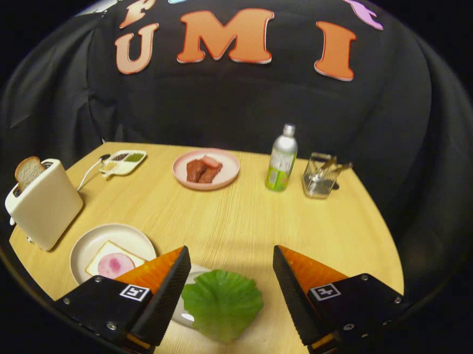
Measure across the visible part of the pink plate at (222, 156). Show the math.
Real size ≈ 20.5 cm
Edges: (172, 169), (238, 169)
Size in the image = 238 − 172 = 66 px
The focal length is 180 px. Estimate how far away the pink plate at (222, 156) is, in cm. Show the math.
Depth = focal length × real size / size in the image = 180 × 20.5 / 66 = 55.9 cm
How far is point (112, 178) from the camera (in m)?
0.49
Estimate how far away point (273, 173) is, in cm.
43.1
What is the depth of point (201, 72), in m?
0.56
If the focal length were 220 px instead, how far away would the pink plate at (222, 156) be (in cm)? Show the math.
Depth = focal length × real size / size in the image = 220 × 20.5 / 66 = 68.3 cm
